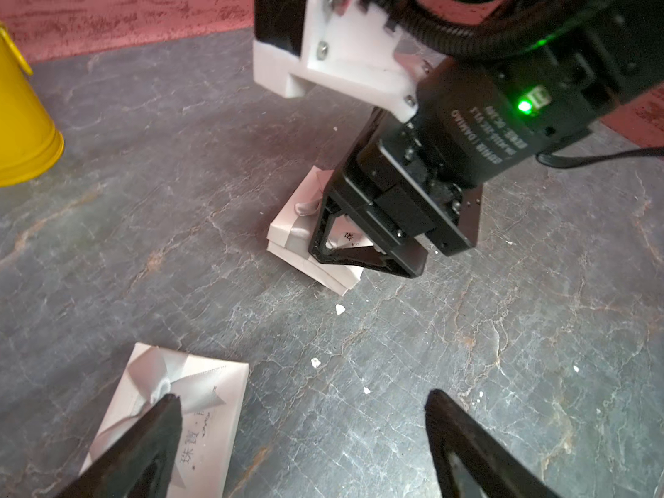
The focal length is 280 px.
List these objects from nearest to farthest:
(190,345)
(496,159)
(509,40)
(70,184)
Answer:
1. (509,40)
2. (496,159)
3. (190,345)
4. (70,184)

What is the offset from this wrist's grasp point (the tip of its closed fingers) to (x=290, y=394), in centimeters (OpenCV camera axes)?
(-2.2, 5.2, 11.3)

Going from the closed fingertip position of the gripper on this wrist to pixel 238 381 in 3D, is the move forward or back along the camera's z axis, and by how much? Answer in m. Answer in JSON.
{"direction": "forward", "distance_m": 0.077}

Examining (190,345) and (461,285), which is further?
(461,285)

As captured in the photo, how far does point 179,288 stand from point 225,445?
12.4cm

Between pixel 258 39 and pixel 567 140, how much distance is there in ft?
0.456

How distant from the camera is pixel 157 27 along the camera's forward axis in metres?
0.420

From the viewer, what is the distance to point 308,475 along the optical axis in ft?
0.611

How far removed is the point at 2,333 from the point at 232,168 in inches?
9.04

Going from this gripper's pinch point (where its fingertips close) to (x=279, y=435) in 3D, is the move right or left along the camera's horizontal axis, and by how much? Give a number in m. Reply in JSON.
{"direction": "left", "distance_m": 0.027}

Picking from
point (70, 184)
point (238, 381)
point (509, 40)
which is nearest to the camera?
point (509, 40)

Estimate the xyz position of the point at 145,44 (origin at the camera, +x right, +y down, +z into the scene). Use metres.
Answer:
(-0.301, -0.308, 0.419)

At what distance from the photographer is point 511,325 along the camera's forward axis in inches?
11.15

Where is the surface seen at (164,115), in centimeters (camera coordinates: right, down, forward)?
(-20.9, -15.6, 32.7)

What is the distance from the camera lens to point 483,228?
1.121ft

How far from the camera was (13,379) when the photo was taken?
17.0cm

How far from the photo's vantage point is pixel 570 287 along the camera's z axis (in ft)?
1.062

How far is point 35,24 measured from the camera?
1.072ft

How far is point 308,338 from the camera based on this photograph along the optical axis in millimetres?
232

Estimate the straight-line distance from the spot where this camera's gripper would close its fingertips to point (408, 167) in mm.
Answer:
98

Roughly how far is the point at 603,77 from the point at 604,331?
29.9 centimetres

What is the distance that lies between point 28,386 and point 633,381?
488 millimetres

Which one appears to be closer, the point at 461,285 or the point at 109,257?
the point at 109,257

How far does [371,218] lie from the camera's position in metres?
0.139

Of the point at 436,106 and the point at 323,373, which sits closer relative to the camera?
the point at 436,106

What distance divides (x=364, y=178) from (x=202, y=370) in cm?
14.5

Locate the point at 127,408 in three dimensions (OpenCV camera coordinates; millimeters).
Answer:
(-117, 85, 148)
